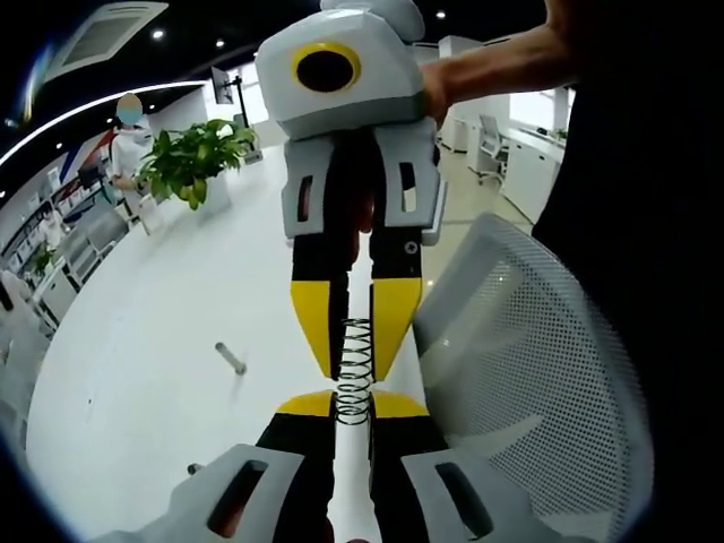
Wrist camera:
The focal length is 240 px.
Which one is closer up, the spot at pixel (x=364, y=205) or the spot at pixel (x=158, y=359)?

the spot at pixel (x=364, y=205)

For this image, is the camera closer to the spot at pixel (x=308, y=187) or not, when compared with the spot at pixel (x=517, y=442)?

yes

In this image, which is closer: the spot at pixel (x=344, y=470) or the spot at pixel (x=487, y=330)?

the spot at pixel (x=344, y=470)

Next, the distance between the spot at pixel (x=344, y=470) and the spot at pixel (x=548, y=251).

about 26.9 centimeters

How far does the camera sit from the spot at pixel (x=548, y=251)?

about 15.0 centimeters

